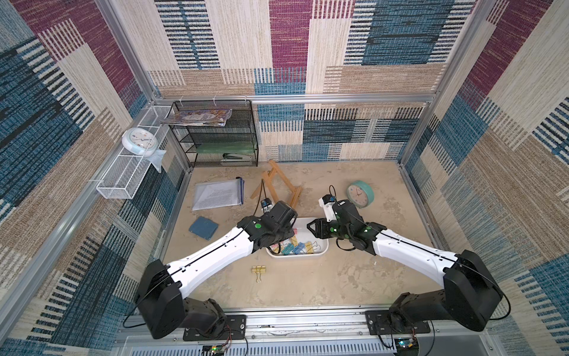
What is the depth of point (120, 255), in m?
0.762
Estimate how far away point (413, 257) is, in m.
0.505
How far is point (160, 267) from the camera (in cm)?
43.2
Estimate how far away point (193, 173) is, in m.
1.206
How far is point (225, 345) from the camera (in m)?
0.717
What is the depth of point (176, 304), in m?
0.397
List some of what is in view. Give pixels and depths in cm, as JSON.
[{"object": "blue square cloth pad", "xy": [205, 228], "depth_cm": 98.0}, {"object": "black wire mesh shelf", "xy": [229, 144], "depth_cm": 115.1}, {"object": "magazine on shelf top", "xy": [194, 117], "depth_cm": 89.1}, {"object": "clear zip document pouch", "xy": [230, 192], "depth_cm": 108.9}, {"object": "green folder on shelf", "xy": [237, 148], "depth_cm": 98.5}]
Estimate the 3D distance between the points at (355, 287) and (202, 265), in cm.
60.4
